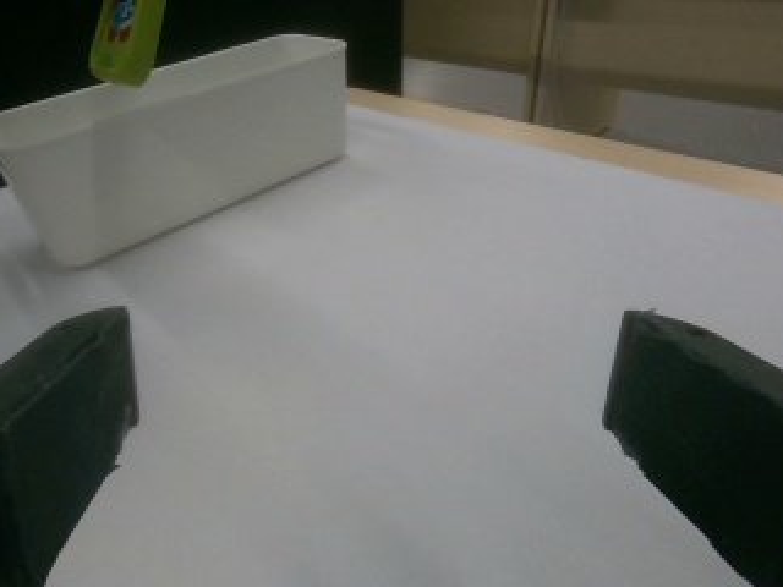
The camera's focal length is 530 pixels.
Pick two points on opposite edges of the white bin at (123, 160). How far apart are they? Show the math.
Real size ~ 25.6 cm
Opposite edges: (18, 195), (343, 105)
Size in pixels = sqrt((343 - 18)**2 + (195 - 105)**2) = 337 px
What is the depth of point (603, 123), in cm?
202.9
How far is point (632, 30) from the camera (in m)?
1.420
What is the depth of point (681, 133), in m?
2.025
